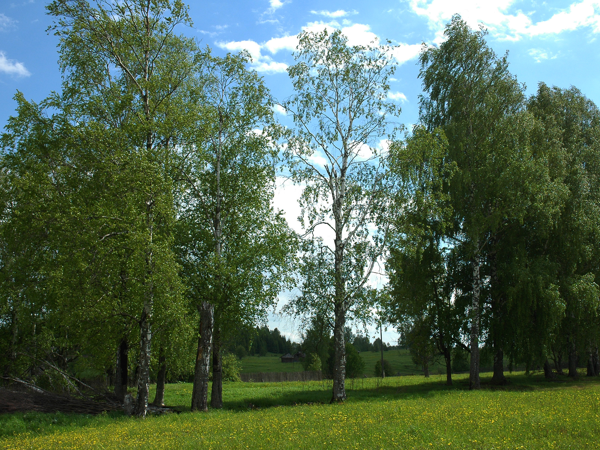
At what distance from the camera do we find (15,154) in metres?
18.4

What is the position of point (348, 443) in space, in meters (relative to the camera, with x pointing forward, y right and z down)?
(9.63, 1.14, 5.11)

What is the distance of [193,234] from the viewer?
20.4 meters

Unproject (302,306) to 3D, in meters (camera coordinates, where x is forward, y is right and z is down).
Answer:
(20.82, 0.14, 4.15)

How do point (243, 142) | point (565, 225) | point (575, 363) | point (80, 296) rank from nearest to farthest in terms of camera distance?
point (80, 296), point (243, 142), point (565, 225), point (575, 363)

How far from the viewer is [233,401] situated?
77.0ft

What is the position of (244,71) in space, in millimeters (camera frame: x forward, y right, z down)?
(21307, -2878, -7982)

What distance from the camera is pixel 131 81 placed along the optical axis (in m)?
19.3

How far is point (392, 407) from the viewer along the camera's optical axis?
1589cm

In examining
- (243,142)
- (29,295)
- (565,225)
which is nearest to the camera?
(29,295)

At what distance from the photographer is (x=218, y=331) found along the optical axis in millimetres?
20941

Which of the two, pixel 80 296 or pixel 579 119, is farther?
pixel 579 119

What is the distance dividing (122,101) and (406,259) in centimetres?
1888

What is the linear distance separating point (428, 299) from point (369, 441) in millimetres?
18906

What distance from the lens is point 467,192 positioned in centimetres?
2642

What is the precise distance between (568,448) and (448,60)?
84.7 ft

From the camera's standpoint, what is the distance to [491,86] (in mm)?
27284

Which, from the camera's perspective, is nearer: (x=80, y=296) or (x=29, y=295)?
(x=80, y=296)

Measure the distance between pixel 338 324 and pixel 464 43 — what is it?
20.9m

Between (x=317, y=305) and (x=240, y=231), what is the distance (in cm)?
540

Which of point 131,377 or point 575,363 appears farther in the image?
point 575,363

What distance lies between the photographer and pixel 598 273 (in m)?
26.7

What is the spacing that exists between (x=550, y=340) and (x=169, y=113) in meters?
24.2
